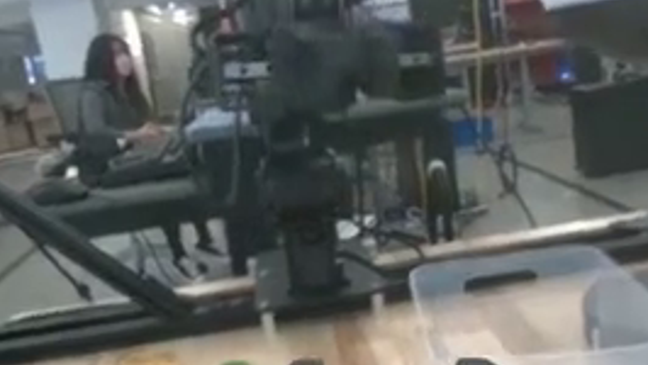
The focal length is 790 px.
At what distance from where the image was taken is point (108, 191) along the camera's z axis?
51.76 inches

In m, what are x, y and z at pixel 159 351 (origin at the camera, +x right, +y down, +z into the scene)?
(-0.154, 0.159, 0.730)

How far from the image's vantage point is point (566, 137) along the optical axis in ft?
12.757

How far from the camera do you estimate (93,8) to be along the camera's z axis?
4133mm

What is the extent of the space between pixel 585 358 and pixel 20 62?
4.155 m

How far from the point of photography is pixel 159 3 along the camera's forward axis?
415.0cm

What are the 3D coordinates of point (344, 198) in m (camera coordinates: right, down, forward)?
(0.020, 0.016, 0.770)

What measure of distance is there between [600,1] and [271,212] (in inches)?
13.97

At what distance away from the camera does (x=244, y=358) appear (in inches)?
26.77

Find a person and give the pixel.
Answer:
(118,91)

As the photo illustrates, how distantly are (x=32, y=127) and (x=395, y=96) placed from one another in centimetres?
389.4

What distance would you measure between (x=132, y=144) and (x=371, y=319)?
2.874 feet

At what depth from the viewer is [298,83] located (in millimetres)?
575

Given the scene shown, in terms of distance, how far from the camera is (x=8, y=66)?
13.522 feet

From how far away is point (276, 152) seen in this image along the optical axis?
73.7cm
